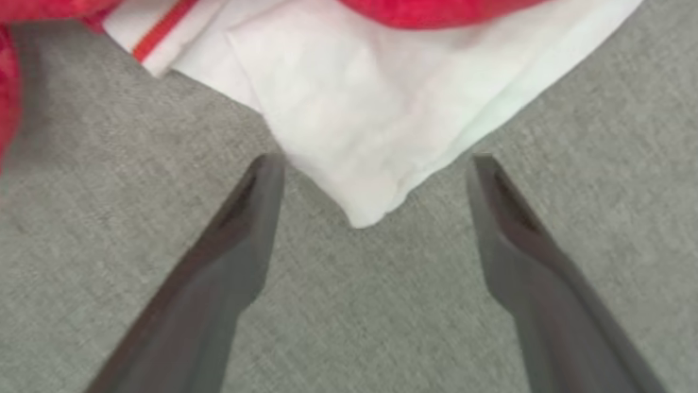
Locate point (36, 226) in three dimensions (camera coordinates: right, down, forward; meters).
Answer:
(-0.082, 0.008, 0.126)

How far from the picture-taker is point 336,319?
0.138 meters

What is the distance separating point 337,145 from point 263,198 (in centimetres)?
2.6

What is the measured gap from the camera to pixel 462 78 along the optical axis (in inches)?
4.51

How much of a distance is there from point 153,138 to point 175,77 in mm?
17

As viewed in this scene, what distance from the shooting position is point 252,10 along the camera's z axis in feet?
0.361

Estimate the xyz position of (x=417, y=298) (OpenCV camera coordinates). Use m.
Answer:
(0.020, 0.029, 0.138)

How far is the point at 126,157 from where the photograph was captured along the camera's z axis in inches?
4.78

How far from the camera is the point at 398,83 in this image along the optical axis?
11.0 cm

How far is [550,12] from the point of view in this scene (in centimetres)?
11.3

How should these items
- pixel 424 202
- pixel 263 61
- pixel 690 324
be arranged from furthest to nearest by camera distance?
pixel 690 324, pixel 424 202, pixel 263 61

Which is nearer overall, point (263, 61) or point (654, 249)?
point (263, 61)

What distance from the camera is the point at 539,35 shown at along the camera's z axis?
0.380 ft

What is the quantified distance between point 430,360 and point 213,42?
0.359ft

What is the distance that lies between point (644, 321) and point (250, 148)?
135mm

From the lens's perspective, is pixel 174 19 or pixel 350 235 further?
pixel 350 235

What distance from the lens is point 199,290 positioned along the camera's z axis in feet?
0.253

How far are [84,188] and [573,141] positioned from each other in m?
0.136

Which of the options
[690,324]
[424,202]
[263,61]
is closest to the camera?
[263,61]

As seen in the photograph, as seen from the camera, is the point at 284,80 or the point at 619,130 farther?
the point at 619,130

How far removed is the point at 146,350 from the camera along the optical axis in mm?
68

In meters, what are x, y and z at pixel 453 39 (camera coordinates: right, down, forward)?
(0.026, -0.039, 0.110)
